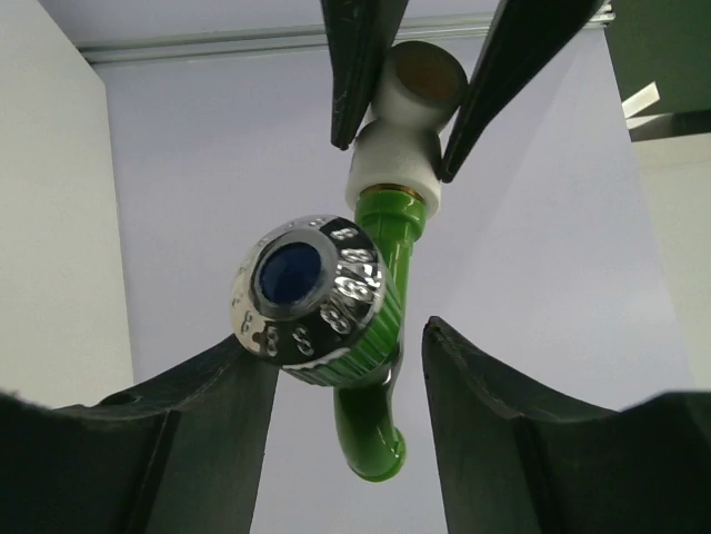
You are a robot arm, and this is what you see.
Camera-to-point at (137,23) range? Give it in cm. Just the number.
66.5

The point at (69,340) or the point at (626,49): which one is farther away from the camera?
point at (626,49)

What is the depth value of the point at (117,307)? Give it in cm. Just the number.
61.4

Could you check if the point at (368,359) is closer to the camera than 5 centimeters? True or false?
false

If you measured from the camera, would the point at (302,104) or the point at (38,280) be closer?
point at (38,280)

